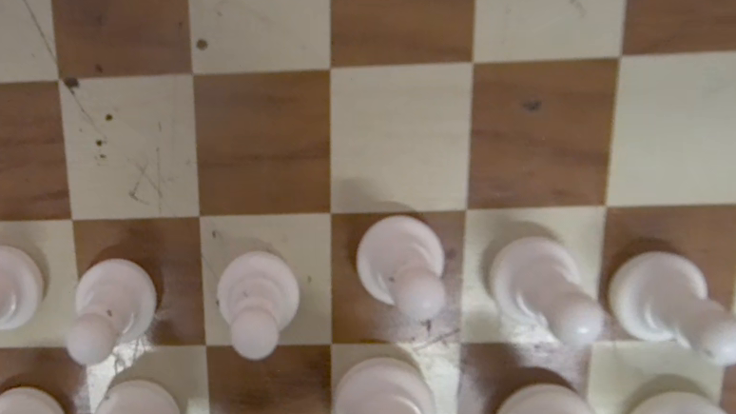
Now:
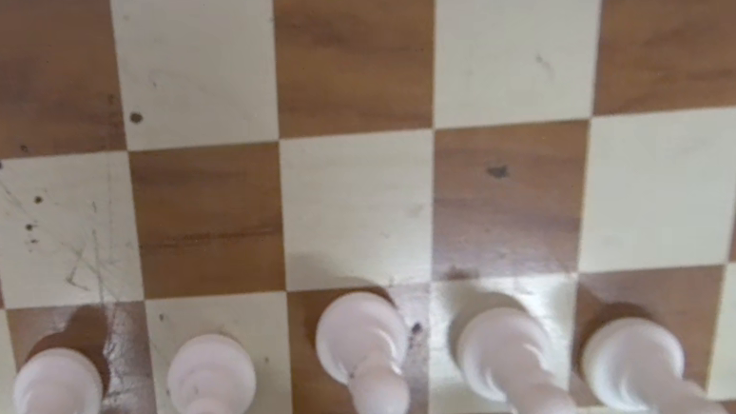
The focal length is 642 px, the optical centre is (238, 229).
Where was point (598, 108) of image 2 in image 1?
[627, 48]
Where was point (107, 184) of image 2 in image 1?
[172, 105]
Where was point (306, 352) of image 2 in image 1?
[347, 273]
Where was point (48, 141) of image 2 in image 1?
[121, 63]
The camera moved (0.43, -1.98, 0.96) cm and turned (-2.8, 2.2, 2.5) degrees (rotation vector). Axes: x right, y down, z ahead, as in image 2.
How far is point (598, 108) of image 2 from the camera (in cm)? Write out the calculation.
Same point in image 1: (627, 48)
Lens distortion: small, but non-square pixels can throw off triangulation
Depth ≈ 10.5 cm
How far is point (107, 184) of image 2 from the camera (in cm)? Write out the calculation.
Same point in image 1: (172, 105)
Lens distortion: small, but non-square pixels can throw off triangulation
Depth ≈ 11.0 cm
